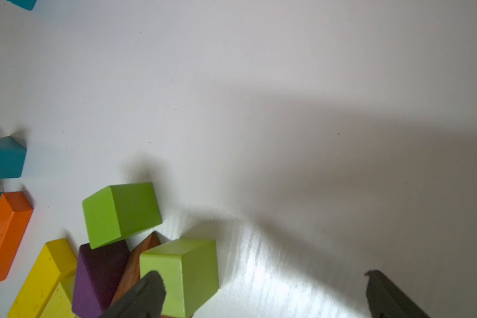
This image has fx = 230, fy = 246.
Query: How far does the TCP still need to travel forward to reach the level of the green cube near column 120, row 209? Reply in plain English.
Result: That'd be 0.043 m.
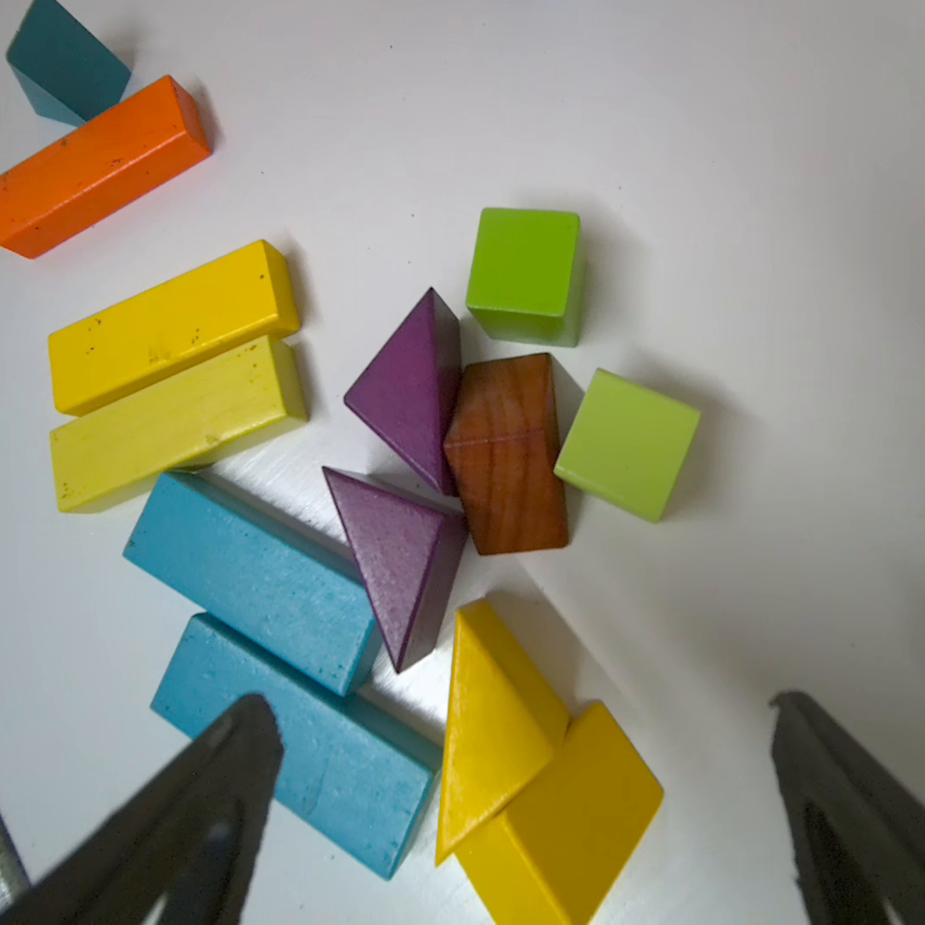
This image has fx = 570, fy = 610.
Query: How far does the TCP still need to travel forward to reach the level of the yellow bar near column 215, row 409? Reply in plain English.
Result: That'd be 0.110 m.
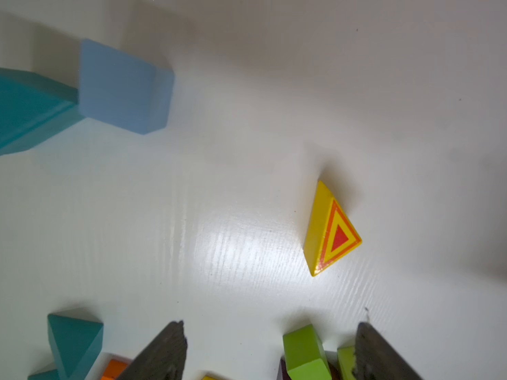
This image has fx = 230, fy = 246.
Query: How far does the TCP still need to travel forward to reach the level of the light-blue cube near column 125, row 87? Reply in plain English.
Result: That'd be 0.049 m.
